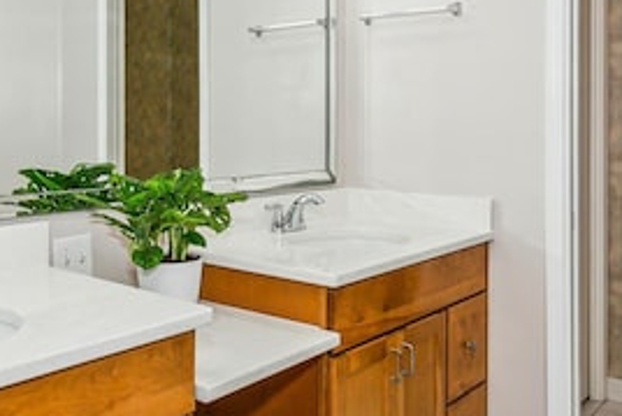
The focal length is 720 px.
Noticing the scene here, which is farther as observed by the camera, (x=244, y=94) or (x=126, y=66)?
(x=244, y=94)

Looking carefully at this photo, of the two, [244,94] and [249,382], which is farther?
[244,94]

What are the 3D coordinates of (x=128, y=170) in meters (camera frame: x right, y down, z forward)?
(-0.51, -0.10, 1.96)

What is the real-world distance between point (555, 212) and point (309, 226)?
2.60ft

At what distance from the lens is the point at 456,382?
231cm

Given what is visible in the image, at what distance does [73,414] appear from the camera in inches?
45.4

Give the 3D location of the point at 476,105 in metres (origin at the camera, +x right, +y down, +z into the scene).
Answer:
(0.55, -0.35, 2.43)

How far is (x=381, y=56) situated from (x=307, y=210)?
0.62m

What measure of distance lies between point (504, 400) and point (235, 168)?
1162mm

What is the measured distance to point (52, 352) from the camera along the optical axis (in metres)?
1.09

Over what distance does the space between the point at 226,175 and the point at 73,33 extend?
71 cm

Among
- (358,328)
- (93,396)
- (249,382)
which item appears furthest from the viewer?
(358,328)

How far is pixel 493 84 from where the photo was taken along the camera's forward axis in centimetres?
239

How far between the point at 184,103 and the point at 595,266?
2.01m

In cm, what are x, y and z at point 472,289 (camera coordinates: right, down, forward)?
(50, 25, 238)

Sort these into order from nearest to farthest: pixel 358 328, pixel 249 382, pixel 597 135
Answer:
pixel 249 382 < pixel 358 328 < pixel 597 135

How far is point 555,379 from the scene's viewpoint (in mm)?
2378

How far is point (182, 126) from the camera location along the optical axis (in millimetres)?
2129

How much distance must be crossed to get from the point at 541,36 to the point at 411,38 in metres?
0.45

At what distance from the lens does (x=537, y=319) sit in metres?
2.40

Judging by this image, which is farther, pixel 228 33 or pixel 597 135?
pixel 597 135

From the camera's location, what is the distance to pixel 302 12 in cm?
253

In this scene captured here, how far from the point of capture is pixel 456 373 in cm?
231
